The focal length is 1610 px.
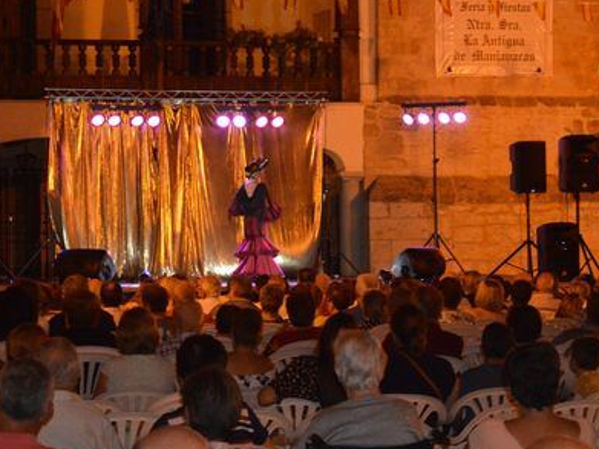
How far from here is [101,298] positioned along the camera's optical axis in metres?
13.4

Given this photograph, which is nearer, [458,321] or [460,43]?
[458,321]

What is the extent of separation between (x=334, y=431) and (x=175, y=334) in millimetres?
4163

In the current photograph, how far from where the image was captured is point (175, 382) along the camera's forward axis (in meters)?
7.56

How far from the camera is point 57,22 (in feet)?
68.1

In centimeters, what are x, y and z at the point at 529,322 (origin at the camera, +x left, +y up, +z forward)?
(-119, -51, 839)

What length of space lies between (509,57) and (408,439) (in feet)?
56.4

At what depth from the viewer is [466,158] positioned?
2215 centimetres

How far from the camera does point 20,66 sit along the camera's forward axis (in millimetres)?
21139

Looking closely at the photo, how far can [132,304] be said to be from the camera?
437 inches

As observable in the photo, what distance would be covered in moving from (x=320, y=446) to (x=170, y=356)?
11.2 ft

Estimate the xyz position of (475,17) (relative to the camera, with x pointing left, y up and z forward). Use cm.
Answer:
(-242, 284, 2223)

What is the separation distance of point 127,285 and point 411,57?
5.24 m

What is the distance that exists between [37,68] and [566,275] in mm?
7483

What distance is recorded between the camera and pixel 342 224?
71.9 feet

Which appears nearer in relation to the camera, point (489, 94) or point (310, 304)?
point (310, 304)

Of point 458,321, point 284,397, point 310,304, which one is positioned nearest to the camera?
point 284,397

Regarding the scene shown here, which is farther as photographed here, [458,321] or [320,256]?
[320,256]

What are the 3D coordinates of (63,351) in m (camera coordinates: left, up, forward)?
(0.91, -0.49, 6.15)

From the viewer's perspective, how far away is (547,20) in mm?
22511

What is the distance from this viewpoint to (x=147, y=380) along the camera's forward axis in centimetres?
748

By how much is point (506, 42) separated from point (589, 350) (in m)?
15.2

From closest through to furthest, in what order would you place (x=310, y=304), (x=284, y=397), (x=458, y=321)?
(x=284, y=397) < (x=310, y=304) < (x=458, y=321)
